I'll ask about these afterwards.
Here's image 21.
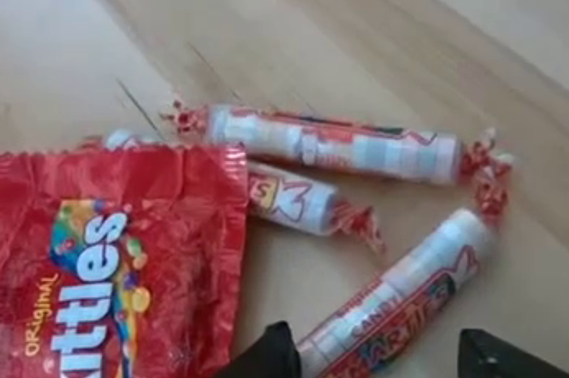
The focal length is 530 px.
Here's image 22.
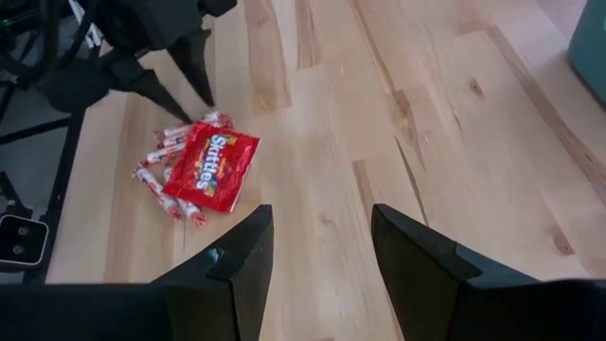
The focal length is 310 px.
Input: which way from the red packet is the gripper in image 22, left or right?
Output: right
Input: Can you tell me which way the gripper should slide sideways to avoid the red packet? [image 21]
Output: right
